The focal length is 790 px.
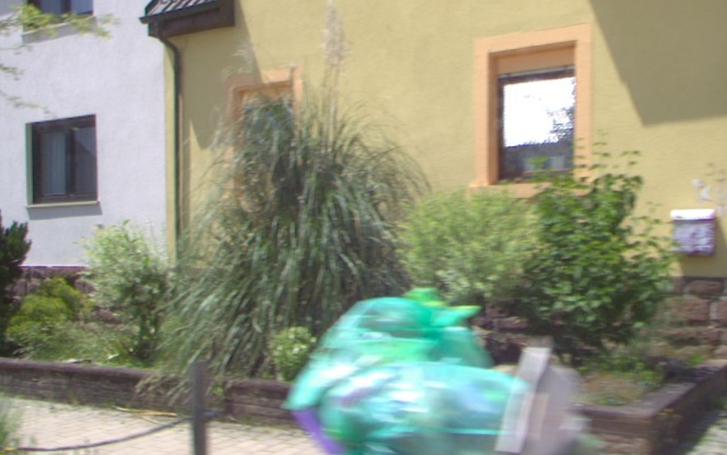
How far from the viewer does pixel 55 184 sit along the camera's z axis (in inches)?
550

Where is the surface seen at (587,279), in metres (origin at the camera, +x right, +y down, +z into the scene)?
(1.79, 0.40, 6.27)

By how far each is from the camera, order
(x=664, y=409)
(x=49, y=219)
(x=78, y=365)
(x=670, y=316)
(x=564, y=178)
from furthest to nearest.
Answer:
(x=49, y=219), (x=78, y=365), (x=670, y=316), (x=564, y=178), (x=664, y=409)

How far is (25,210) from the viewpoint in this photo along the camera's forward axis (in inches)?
542

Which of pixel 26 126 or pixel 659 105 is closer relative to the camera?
pixel 659 105

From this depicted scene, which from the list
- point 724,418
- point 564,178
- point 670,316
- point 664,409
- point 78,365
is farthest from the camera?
point 78,365

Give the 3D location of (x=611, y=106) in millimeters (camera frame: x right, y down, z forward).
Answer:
(2593, -1204, 8267)

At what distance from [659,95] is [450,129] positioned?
2.37 metres

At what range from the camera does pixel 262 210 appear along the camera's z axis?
26.6 ft

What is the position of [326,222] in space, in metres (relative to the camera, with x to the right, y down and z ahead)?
(-0.35, -0.04, 7.62)

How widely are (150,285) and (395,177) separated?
289 cm

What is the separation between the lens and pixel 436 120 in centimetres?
944

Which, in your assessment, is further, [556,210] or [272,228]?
[272,228]

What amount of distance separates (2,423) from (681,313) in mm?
6087

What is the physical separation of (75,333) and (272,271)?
4.08 m

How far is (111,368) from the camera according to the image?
8181 mm

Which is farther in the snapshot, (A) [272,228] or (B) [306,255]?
(A) [272,228]

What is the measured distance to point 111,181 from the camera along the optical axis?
1262 cm

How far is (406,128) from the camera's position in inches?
378

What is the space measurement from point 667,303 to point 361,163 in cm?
350

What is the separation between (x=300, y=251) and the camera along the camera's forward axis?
284 inches

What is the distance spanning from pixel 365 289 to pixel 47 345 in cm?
485

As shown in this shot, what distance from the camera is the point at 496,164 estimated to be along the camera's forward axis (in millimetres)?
9121
